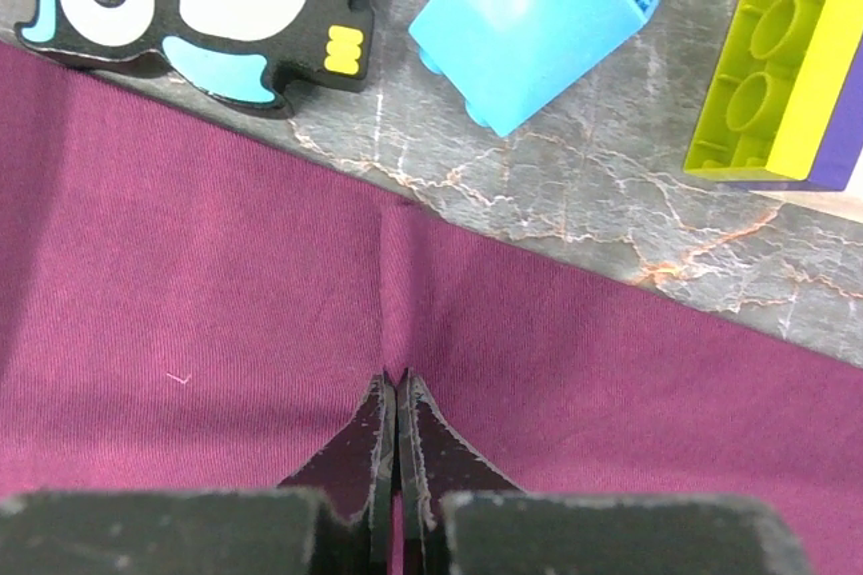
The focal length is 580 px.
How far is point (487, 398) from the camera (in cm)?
15.5
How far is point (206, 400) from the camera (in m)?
0.147
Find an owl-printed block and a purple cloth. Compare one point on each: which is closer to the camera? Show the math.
Owl-printed block: pixel (240, 46), depth ≈ 11.6 cm
Purple cloth: pixel (155, 292), depth ≈ 14.1 cm
Compare the depths: 11.6 < 14.1
Answer: owl-printed block
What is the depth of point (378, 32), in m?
0.134
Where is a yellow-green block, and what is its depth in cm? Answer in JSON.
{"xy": [791, 46], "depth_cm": 12.0}
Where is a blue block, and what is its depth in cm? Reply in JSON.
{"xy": [512, 50], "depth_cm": 11.5}
